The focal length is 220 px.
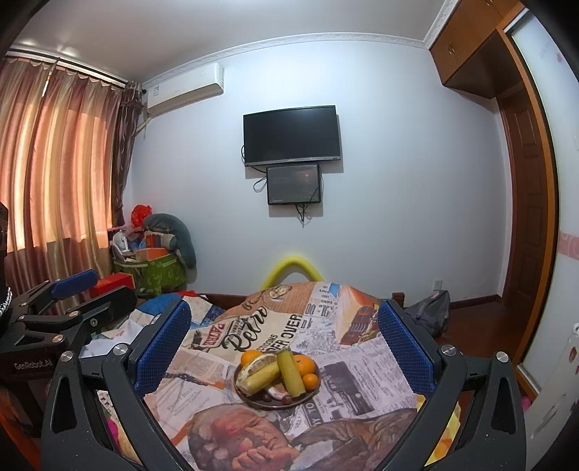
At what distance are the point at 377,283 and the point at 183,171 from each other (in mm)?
1934

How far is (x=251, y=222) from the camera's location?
1.777 meters

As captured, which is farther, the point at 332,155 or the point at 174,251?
the point at 174,251

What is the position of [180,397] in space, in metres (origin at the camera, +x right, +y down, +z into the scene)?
(-0.214, 0.328, 0.349)

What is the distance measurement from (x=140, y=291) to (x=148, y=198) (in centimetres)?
93.7

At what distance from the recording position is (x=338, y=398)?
0.361 m

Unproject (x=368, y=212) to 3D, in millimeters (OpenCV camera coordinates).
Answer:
(647, -212, 1596)

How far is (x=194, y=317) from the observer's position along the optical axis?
3.524ft

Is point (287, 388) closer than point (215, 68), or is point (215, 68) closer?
point (287, 388)

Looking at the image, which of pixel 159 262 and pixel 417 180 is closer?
pixel 417 180

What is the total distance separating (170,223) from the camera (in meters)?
1.737

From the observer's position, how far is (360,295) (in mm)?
869

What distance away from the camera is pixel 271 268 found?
1805 millimetres

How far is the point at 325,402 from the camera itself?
14.02 inches

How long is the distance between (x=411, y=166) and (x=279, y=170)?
1.032 metres

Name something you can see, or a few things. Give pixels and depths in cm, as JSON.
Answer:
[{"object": "plate", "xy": [253, 399], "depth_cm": 36.9}]

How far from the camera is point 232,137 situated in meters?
1.695

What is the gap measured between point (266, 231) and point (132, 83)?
218.6 centimetres
